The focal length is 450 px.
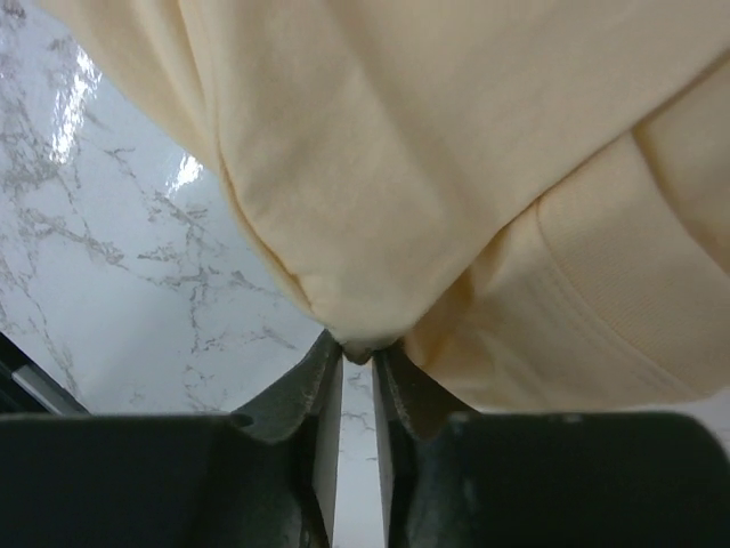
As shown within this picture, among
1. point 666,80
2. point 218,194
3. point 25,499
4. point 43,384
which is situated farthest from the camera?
point 43,384

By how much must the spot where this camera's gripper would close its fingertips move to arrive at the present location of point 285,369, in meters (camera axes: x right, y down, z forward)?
(-0.032, 0.021, 0.048)

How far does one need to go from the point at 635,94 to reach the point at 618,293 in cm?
4.8

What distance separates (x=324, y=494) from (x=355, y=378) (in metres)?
0.103

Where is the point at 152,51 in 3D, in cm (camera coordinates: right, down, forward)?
(-6.2, -6.5, 12.9)

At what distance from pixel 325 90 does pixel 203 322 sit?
13.0 cm

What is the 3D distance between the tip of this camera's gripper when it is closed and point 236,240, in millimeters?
60

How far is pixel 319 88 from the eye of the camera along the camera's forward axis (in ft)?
0.362

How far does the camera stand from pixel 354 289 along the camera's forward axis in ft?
0.420

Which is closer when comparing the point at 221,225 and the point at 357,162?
the point at 357,162

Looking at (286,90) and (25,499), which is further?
(286,90)

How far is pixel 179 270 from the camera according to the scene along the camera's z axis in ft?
0.626

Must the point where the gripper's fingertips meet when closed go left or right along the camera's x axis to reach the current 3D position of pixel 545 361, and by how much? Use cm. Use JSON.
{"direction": "right", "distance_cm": 5.7}

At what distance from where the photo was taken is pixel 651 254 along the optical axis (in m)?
0.109

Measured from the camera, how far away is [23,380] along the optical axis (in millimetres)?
328

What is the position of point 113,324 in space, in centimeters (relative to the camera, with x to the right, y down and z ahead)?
(-13.3, 2.6, 23.5)

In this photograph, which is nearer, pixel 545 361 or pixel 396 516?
pixel 396 516

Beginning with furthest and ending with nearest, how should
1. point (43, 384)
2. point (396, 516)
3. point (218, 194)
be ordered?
point (43, 384) > point (218, 194) > point (396, 516)

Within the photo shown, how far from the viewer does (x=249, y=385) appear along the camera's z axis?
0.214 metres

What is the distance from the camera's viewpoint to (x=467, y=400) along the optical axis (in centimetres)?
15.6

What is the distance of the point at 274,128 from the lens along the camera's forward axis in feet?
0.370

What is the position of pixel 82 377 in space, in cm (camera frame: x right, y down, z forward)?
(-18.0, 6.6, 28.3)

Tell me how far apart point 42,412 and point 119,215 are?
0.241 metres

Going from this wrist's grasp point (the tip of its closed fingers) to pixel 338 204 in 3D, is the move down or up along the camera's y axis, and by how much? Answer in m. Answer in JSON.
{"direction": "up", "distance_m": 0.040}

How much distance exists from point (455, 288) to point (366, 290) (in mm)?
29

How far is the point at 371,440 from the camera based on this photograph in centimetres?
19.8

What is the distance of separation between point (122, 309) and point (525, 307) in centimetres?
19.4
